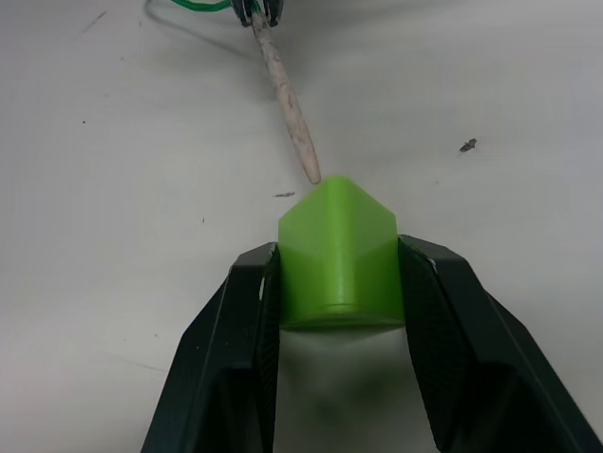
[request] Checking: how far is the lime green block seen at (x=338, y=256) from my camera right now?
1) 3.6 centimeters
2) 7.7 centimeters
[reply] 2) 7.7 centimeters
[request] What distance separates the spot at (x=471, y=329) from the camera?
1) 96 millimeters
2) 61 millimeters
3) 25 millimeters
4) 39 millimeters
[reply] 2) 61 millimeters
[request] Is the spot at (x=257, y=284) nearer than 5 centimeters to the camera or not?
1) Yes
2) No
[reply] 2) No
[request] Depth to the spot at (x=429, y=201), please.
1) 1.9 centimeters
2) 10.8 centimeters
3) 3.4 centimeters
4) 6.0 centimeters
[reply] 2) 10.8 centimeters
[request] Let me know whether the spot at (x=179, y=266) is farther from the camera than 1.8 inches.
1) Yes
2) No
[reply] 1) Yes
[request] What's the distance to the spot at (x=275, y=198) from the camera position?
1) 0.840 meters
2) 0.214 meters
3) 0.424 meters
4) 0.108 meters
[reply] 4) 0.108 meters
